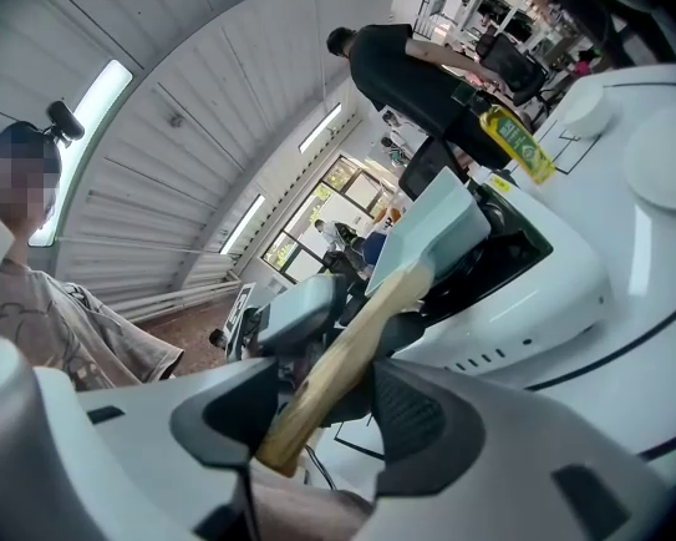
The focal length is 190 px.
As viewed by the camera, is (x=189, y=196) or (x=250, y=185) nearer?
(x=189, y=196)

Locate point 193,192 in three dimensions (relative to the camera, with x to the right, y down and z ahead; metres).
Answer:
(-1.769, -0.968, 1.837)

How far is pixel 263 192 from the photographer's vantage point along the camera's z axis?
10.730ft

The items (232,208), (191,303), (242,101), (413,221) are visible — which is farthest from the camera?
(191,303)

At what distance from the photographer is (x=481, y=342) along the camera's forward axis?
12.6 centimetres

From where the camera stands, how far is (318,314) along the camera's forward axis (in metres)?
0.09

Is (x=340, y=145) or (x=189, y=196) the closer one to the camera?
(x=189, y=196)

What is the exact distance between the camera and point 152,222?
151.7cm

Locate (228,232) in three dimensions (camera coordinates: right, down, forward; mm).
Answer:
(-2026, -707, 3115)

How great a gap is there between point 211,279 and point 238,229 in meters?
1.67

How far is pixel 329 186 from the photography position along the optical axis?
4.11m

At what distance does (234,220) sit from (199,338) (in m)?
2.14

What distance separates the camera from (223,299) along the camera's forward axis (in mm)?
3734

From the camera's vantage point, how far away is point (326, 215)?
4191mm

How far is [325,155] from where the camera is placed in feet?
12.99

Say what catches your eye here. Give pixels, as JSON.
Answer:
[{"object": "handle", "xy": [333, 360]}]

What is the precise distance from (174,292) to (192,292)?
380 millimetres

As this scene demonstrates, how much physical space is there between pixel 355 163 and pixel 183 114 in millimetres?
3682
